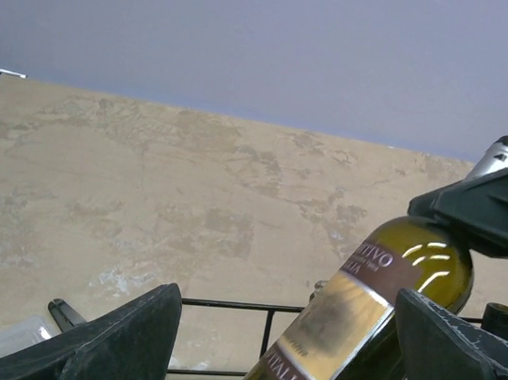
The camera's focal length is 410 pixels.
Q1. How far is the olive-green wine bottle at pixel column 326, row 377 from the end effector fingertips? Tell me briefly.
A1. About 92mm straight-line.

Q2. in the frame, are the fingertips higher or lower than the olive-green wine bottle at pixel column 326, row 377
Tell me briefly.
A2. In the frame, the fingertips appear higher than the olive-green wine bottle at pixel column 326, row 377.

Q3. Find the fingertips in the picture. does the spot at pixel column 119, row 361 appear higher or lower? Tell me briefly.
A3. In the picture, the spot at pixel column 119, row 361 appears lower than the fingertips.

